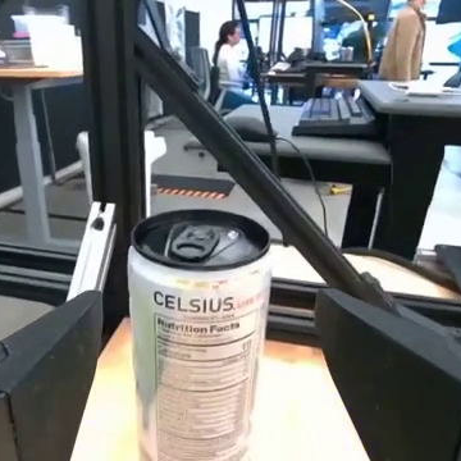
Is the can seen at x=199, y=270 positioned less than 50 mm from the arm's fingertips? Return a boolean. true
